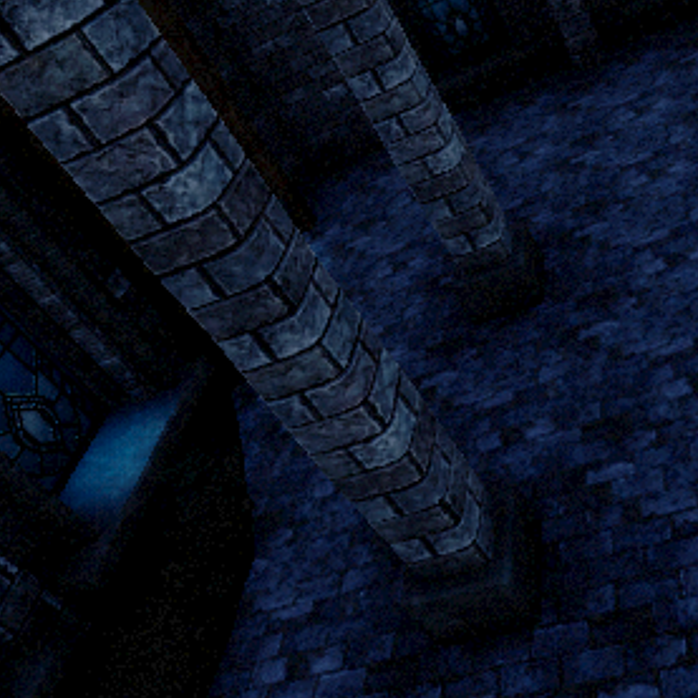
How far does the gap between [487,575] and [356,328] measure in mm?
1698

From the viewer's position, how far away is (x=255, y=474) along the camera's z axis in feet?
25.1

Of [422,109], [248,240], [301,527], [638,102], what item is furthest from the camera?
[638,102]

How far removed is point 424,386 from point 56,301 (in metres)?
3.29

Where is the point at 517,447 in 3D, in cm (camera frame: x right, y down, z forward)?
(129, 72, 605)

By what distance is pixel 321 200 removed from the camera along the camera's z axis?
1167 cm

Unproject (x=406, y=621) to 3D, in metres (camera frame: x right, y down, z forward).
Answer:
(0.43, 1.75, 5.54)

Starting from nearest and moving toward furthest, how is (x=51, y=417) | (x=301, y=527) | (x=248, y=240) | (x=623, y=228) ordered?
(x=248, y=240)
(x=301, y=527)
(x=623, y=228)
(x=51, y=417)

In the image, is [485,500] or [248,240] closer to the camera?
[248,240]

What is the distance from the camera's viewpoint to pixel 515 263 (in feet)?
22.6

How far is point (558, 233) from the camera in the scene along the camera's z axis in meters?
7.80

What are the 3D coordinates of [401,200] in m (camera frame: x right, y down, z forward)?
(0.72, -1.93, 10.27)

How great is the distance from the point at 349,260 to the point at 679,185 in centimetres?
408

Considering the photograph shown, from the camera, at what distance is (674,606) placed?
448 centimetres

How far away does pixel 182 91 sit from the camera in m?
3.45

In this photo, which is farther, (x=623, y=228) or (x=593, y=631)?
(x=623, y=228)

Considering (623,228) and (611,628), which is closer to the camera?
(611,628)

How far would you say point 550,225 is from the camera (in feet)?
26.1

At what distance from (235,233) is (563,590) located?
3029 mm

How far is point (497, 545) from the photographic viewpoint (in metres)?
4.85

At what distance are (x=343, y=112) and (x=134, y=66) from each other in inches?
345

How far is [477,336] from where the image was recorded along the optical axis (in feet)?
24.0

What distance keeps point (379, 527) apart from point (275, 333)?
4.74ft
